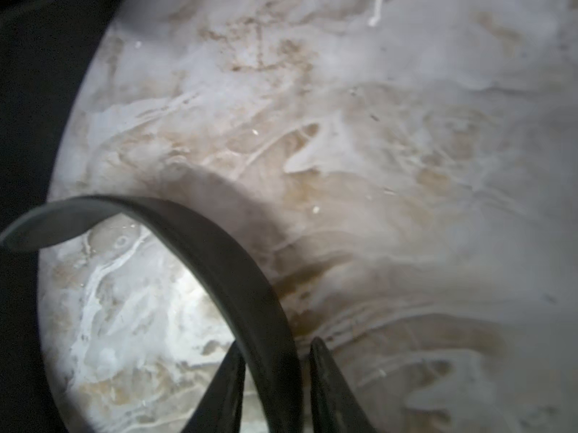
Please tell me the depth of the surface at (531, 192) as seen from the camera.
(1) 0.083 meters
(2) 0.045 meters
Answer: (1)
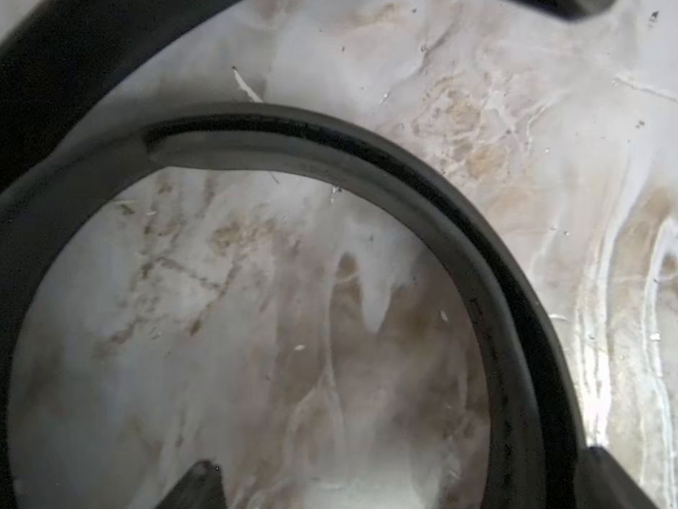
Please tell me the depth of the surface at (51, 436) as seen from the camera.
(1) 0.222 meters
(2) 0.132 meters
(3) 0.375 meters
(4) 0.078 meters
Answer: (2)
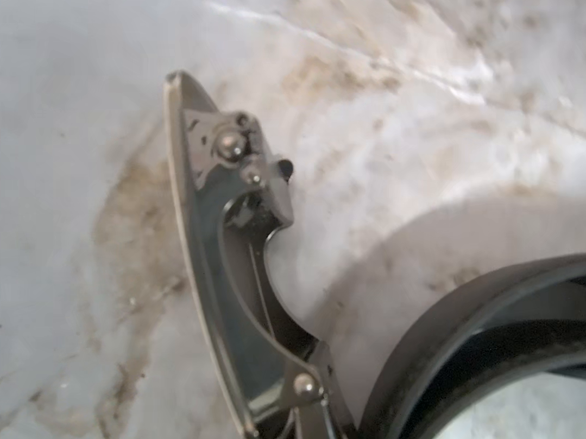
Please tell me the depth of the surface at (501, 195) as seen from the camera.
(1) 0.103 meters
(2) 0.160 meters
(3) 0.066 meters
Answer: (1)
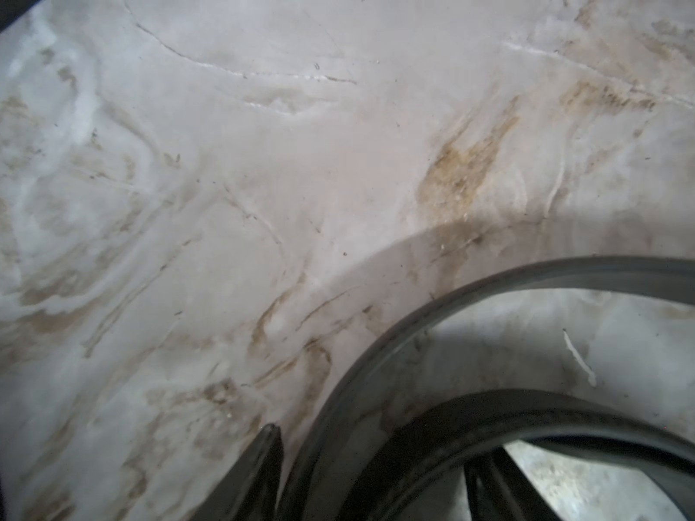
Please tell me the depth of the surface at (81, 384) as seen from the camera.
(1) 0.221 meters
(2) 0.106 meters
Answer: (2)
